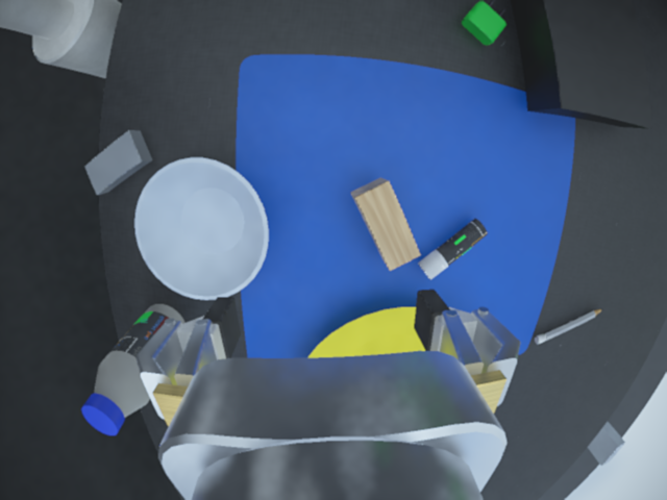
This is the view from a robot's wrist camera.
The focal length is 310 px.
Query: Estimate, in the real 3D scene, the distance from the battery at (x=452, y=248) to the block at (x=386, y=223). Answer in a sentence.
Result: A string stretched from the battery at (x=452, y=248) to the block at (x=386, y=223) would measure 6.8 centimetres.
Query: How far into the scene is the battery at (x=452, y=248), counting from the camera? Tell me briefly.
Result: The battery at (x=452, y=248) sits 24.1 centimetres from the camera.
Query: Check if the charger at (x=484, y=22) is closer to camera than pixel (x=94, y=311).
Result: yes
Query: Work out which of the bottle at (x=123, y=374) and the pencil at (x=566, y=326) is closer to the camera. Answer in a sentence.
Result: Between the bottle at (x=123, y=374) and the pencil at (x=566, y=326), the one that comes first in depth is the bottle.
